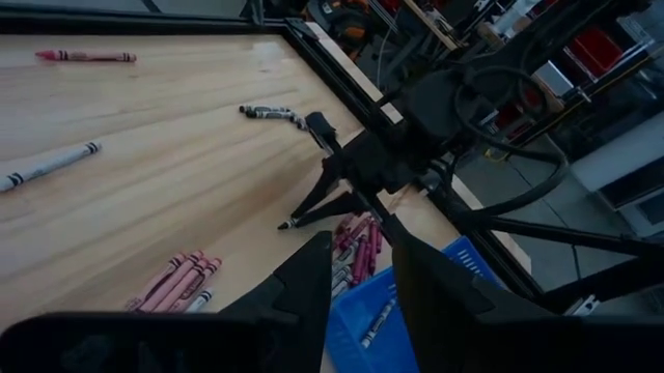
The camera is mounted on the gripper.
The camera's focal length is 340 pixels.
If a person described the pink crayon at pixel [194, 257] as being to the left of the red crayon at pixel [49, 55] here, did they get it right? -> No.
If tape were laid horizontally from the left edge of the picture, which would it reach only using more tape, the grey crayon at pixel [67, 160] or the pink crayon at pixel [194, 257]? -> The pink crayon.
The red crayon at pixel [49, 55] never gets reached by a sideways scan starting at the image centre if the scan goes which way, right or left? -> Right.
